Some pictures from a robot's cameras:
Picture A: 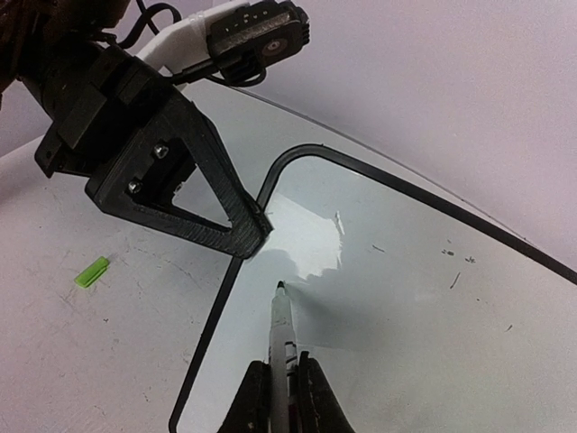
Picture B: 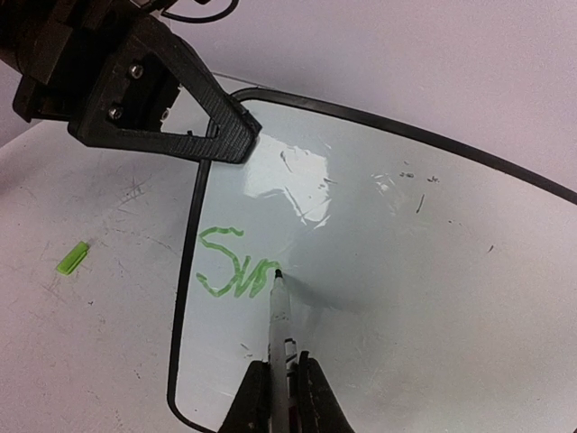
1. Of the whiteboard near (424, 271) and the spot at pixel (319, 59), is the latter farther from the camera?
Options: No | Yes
Yes
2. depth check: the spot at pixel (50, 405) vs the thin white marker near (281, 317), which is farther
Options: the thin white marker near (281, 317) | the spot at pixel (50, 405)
the spot at pixel (50, 405)
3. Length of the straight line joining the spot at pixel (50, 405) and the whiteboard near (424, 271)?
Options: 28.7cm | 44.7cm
28.7cm
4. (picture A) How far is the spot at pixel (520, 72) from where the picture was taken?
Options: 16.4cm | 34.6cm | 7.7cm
34.6cm
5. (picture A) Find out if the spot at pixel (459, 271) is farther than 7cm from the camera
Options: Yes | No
Yes
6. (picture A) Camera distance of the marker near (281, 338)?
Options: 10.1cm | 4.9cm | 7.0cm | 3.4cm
10.1cm
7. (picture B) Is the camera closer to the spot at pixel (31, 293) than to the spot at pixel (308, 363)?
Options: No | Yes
No
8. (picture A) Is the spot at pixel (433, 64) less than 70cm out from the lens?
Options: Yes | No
Yes
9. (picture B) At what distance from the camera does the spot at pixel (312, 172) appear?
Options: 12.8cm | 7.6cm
12.8cm
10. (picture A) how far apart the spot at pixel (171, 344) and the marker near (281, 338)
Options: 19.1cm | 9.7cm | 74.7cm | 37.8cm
19.1cm
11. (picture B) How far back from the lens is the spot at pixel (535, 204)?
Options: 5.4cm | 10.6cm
10.6cm
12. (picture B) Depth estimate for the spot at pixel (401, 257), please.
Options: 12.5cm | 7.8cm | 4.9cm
12.5cm
